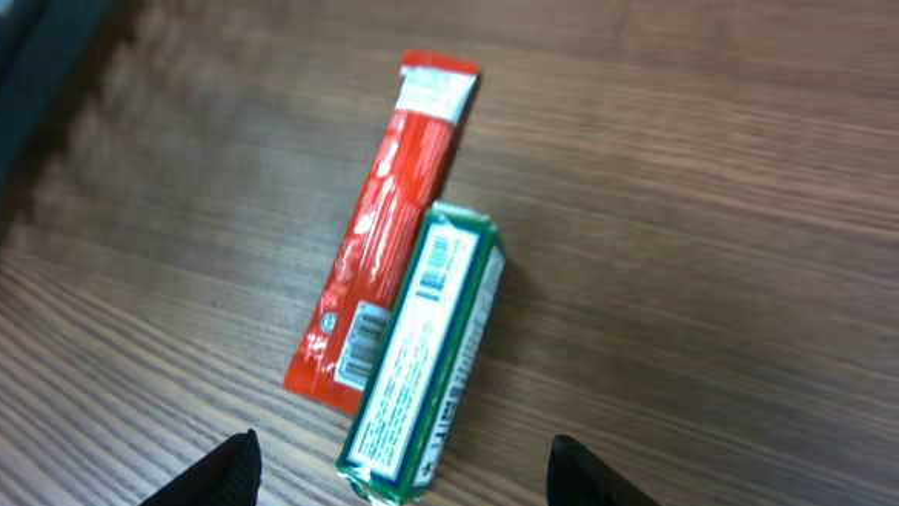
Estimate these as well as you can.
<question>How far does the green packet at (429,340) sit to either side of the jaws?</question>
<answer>right by 0.8 cm</answer>
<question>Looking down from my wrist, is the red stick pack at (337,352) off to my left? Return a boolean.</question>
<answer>true</answer>
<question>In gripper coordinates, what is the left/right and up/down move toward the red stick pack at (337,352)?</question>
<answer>left by 2.6 cm and down by 3.7 cm</answer>
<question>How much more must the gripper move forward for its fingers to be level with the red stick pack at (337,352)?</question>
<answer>9.2 cm</answer>
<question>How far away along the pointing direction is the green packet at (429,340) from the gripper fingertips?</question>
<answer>6.7 cm</answer>
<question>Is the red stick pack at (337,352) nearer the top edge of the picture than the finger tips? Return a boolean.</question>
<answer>true</answer>
